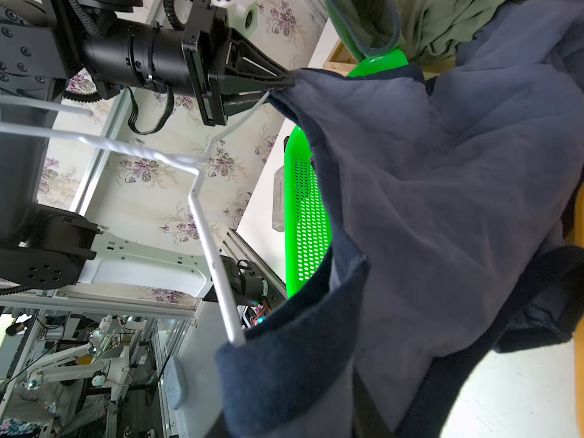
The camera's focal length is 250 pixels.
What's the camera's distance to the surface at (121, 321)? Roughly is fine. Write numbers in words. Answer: Forty-two inches
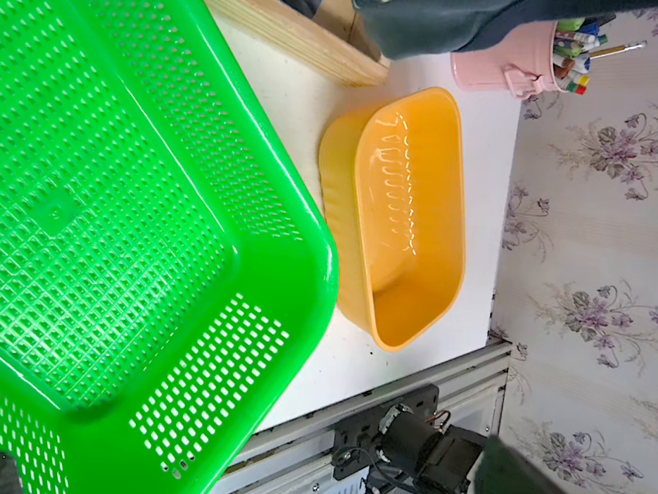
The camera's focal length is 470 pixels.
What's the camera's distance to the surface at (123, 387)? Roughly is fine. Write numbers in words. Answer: Fifteen inches
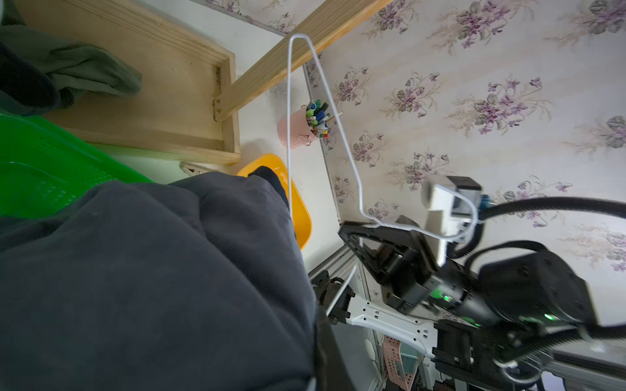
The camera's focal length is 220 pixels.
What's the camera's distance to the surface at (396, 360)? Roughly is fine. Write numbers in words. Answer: Thirty-five inches
